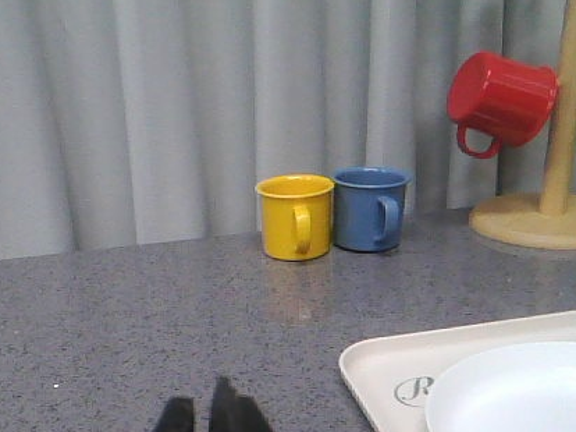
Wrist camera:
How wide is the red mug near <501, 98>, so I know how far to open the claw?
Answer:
It's about 9.4 cm across.
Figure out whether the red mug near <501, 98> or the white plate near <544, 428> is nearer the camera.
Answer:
Pretty sure it's the white plate.
